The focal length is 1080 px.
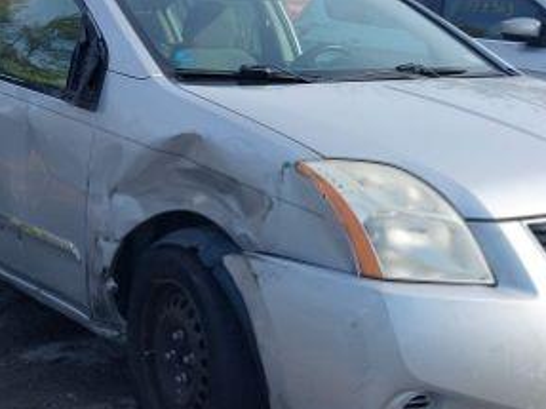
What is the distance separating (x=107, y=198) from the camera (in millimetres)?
3591

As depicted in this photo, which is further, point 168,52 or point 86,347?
point 86,347

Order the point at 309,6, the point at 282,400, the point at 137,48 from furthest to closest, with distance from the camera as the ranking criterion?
the point at 309,6, the point at 137,48, the point at 282,400

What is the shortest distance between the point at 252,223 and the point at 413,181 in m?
0.47

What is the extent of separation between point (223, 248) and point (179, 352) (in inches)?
16.2

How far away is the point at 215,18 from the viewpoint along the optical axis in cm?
399

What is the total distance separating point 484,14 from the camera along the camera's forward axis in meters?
7.29

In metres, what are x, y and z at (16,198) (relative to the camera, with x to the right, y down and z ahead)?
(-0.97, -0.02, 4.14)

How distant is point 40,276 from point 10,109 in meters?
0.65

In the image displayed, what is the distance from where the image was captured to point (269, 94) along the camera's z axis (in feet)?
11.4

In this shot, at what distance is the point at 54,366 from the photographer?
4404 millimetres

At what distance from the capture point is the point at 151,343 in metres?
3.45

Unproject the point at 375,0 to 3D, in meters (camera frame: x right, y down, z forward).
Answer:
(0.44, -0.88, 4.64)

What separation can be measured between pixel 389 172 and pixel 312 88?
751mm

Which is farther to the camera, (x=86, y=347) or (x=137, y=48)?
(x=86, y=347)

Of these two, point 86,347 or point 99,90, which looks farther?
point 86,347

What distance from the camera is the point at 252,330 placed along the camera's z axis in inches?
118

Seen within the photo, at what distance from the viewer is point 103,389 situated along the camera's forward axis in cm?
415

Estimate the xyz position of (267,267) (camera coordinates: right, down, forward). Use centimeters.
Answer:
(-1, 17, 294)

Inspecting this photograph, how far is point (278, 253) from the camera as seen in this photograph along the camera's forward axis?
9.60 ft

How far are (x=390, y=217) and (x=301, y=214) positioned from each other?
241mm

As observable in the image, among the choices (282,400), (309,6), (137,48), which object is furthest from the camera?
(309,6)

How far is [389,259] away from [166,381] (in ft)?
3.23
